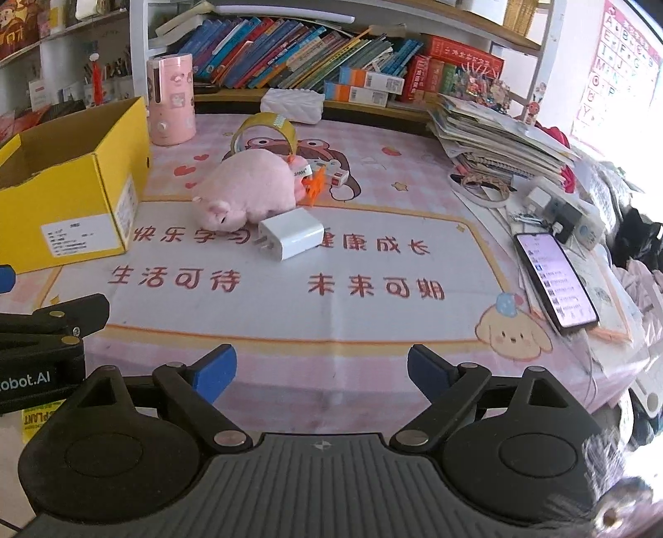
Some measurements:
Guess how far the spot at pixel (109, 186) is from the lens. 237mm
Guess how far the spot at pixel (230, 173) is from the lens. 281mm
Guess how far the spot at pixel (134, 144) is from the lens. 319mm
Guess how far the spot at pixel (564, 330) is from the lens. 266mm
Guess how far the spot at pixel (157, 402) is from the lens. 78mm
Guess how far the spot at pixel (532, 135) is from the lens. 397mm
